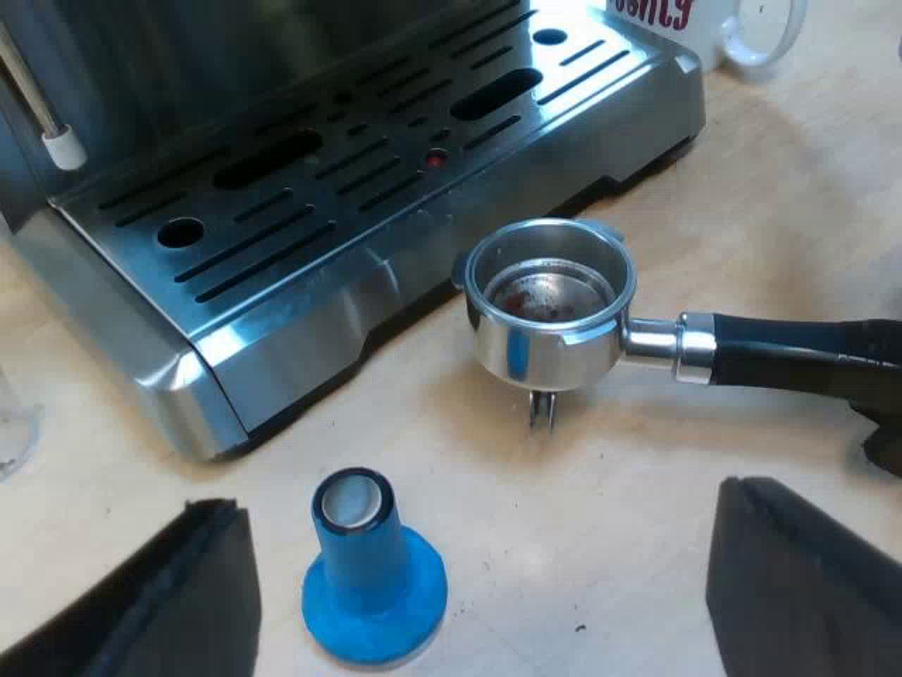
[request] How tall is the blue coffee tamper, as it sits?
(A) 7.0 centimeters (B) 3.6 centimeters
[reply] A
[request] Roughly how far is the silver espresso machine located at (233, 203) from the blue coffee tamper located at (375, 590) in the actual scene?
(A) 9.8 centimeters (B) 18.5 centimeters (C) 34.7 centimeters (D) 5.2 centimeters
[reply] B
